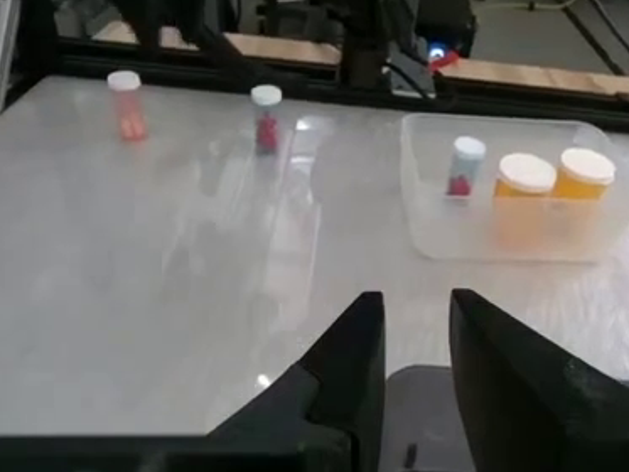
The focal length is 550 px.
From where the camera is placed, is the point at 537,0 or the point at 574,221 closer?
the point at 574,221

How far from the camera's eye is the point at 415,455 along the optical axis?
11.19 inches

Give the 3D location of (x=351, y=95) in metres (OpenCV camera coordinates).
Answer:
(0.043, -0.157, 0.612)

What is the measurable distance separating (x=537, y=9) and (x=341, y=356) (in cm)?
412.0

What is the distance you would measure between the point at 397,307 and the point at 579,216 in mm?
154

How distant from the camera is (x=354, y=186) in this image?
49.6 centimetres

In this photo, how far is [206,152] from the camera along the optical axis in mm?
529

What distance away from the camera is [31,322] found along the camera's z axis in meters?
0.370

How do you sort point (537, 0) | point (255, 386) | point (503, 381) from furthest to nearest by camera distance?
1. point (537, 0)
2. point (255, 386)
3. point (503, 381)

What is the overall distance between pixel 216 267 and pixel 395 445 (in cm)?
19.3

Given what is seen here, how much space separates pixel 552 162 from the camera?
48.4 centimetres

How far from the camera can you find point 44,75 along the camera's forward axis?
2.088 ft

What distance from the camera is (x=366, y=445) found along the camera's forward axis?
0.069 meters

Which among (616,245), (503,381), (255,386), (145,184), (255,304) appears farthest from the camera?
(145,184)

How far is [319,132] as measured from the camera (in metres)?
0.565

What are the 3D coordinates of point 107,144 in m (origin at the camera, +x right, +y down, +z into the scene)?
(-0.192, -0.086, 0.536)

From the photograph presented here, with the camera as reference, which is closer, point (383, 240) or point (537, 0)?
point (383, 240)

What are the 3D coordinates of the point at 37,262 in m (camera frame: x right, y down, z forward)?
(-0.194, 0.018, 0.412)

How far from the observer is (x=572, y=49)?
304.0 cm

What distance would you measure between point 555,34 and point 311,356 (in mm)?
3692

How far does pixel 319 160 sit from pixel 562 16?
366.1 cm

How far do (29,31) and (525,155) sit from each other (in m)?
0.519

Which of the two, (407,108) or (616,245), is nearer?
(616,245)
